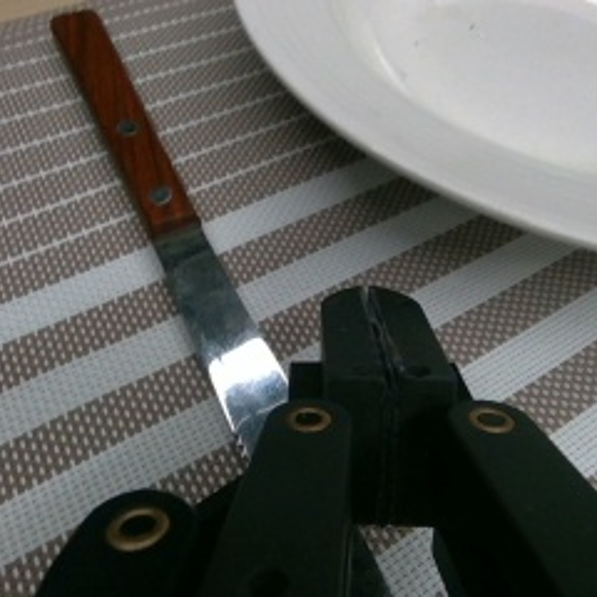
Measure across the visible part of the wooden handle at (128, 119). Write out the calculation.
Actual span ~ 1.2 cm
Opposite edges: (103, 132), (143, 112)
Span in the image = sqrt((143 - 103)**2 + (132 - 112)**2) = 45 px
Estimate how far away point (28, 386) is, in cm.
11.8
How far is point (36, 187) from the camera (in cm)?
14.7
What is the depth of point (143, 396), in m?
0.118
